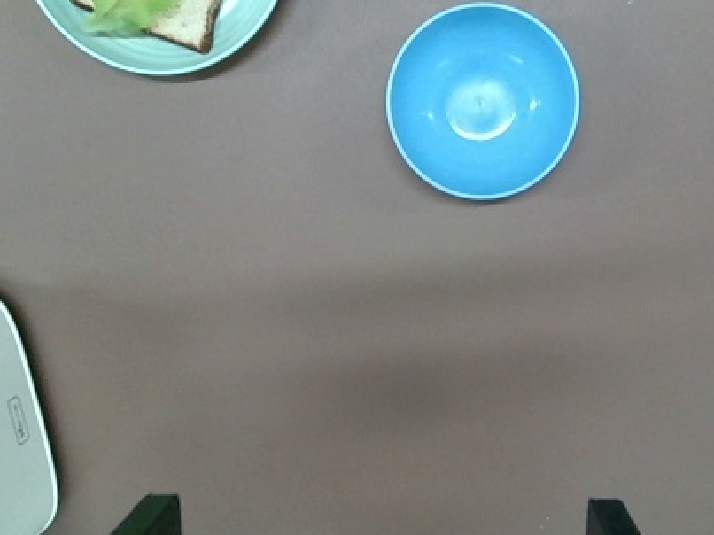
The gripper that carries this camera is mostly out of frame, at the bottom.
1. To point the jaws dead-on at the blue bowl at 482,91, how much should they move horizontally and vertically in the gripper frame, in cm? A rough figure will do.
In gripper coordinates, pointing the fingers straight at the blue bowl at 482,91 calls for a shift of 5 cm right and 15 cm up.
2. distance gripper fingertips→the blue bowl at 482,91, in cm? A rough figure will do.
The Euclidean distance from the gripper fingertips to the blue bowl at 482,91 is 39 cm.
